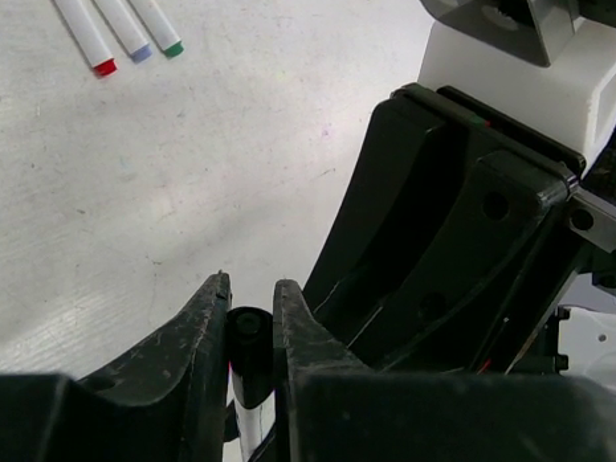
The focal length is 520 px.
distance from the spot at pixel 386,358 to the black pen cap seen at 249,332 is roughly 4.9 centimeters
In this image, the depth of the black pen cap seen at 249,332 is roughly 12.7 centimeters.
Looking through the camera, the spot at pixel 584,56 is about 13.4 centimeters away.
When the spot at pixel 196,88 and the spot at pixel 113,336 are compared by distance to the camera, the closer is the spot at pixel 113,336.
For the spot at pixel 77,208 versus the spot at pixel 386,358, closer to the camera is the spot at pixel 386,358.
A string stretched from the spot at pixel 48,248 to the spot at pixel 196,88 would measure 14.8 centimeters.
The straight-line distance between the spot at pixel 113,336 and the spot at pixel 584,56 is 25.4 centimeters.
As the crow flies, the spot at pixel 77,208 to the spot at pixel 13,21 is 9.8 centimeters.
